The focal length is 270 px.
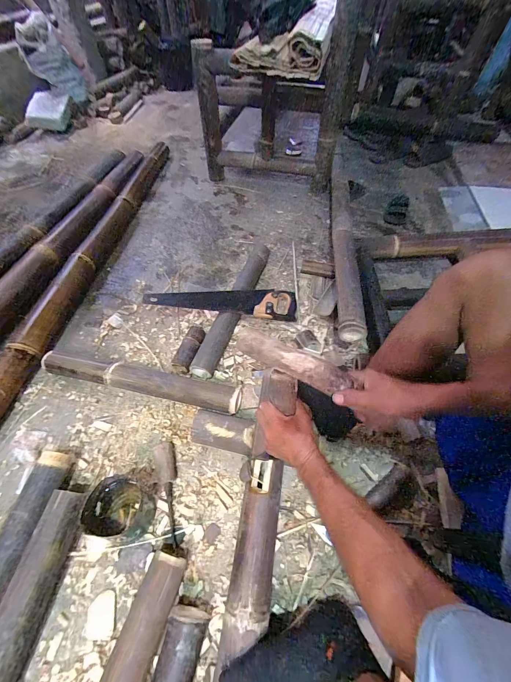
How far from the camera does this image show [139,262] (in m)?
1.024

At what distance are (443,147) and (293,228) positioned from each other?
0.717 meters

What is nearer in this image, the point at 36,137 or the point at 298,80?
the point at 298,80

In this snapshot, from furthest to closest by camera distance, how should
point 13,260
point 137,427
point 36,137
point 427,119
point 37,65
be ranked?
1. point 36,137
2. point 37,65
3. point 427,119
4. point 13,260
5. point 137,427

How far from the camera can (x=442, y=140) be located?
1.149 meters

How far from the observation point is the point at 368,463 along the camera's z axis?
2.076 feet

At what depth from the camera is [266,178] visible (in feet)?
4.122

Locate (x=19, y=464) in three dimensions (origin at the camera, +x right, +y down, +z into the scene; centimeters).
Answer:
(-53.7, 28.2, 62.5)

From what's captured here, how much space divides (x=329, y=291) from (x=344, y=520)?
0.727m

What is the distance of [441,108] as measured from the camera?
3.824 ft

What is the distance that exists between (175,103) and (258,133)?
73.7 cm

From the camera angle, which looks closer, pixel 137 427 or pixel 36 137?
pixel 137 427

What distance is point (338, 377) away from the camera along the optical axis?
441 millimetres

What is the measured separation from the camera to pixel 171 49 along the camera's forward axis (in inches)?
66.19

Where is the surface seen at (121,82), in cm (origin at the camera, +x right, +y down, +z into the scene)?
(-87.3, -168.0, 178.9)

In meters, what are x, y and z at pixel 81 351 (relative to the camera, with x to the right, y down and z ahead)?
(-0.508, 0.032, 0.803)

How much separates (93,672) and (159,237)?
116.7cm

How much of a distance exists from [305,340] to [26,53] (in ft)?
6.155

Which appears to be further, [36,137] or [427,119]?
[36,137]

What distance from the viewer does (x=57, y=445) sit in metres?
0.654

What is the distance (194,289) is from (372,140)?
109.3cm

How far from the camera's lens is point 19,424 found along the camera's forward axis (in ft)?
2.226

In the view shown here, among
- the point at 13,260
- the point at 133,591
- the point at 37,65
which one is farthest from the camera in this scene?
the point at 37,65
